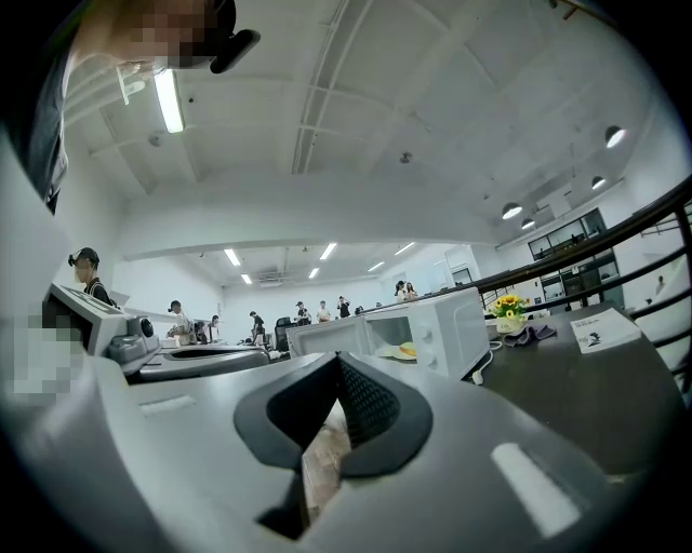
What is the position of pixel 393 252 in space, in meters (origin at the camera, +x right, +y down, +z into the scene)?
(1.695, -0.684, 5.229)

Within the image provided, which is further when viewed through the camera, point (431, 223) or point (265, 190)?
point (431, 223)

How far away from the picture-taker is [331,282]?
5.663 metres

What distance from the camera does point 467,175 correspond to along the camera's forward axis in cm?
273.5

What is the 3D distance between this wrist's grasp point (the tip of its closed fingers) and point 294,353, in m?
0.627

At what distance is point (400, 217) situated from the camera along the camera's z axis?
294.7 cm

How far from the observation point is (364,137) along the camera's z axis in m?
2.157

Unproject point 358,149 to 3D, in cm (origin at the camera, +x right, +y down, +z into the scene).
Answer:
(28.3, -207.7, 236.2)

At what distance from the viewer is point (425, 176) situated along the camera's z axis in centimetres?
287.8

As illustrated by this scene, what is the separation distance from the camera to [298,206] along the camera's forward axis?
2.342 meters

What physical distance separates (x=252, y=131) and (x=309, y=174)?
1158mm

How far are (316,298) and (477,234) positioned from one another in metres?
5.463

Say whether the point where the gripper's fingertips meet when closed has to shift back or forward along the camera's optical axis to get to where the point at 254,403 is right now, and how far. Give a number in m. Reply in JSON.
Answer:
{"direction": "back", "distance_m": 0.059}

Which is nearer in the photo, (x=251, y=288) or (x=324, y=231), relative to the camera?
(x=324, y=231)

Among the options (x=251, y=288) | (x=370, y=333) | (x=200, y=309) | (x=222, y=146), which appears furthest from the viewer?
(x=251, y=288)

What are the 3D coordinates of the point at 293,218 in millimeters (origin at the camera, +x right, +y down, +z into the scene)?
(-698, -789, 2263)

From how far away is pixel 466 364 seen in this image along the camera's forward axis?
0.375 metres

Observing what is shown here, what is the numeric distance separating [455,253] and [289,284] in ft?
19.129

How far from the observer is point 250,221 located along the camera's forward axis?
203.6 centimetres

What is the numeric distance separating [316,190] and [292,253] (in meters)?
2.513

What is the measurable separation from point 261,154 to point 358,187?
171.8cm

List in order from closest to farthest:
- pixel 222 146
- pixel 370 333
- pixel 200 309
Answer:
pixel 370 333 < pixel 222 146 < pixel 200 309

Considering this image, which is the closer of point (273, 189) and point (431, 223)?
point (273, 189)

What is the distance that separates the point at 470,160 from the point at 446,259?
3.353 metres

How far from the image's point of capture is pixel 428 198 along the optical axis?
335.4cm

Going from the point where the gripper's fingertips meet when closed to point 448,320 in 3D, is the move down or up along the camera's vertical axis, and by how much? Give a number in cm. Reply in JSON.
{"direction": "down", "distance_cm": 7.5}

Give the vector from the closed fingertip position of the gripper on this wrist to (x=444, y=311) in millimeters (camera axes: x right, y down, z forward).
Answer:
(285, 52, 285)
